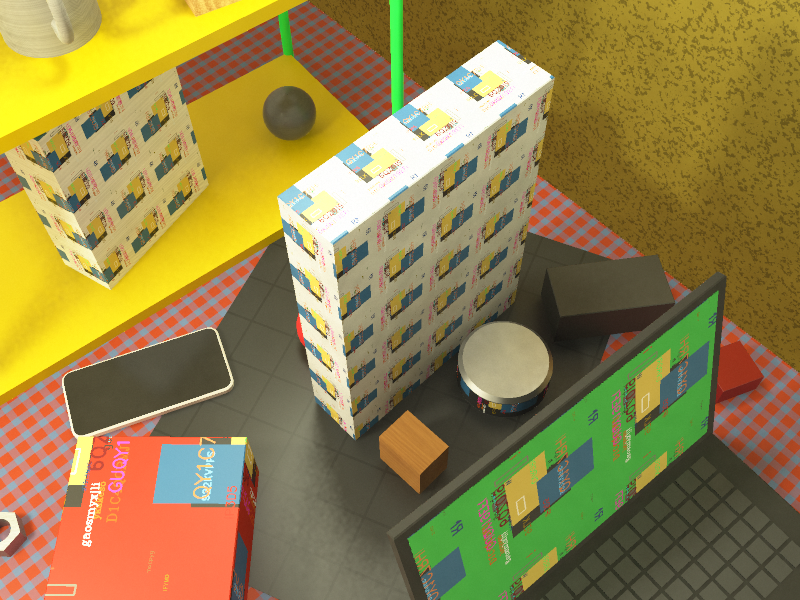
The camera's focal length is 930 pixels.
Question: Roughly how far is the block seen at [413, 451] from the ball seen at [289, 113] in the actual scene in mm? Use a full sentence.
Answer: The distance separating the block seen at [413, 451] and the ball seen at [289, 113] is roughly 387 mm.

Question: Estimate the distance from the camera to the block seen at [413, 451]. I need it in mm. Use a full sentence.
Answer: From the lens, the block seen at [413, 451] is about 766 mm away.

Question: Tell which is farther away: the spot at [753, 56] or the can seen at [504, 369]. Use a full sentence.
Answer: From the camera's viewpoint, the farther of the spot at [753, 56] and the can seen at [504, 369] is the spot at [753, 56].

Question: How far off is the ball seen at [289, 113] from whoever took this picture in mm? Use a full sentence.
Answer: The depth of the ball seen at [289, 113] is 950 mm.

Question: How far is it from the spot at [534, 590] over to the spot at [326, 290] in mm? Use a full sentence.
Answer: Measured point to point, the spot at [534, 590] and the spot at [326, 290] are 303 mm apart.

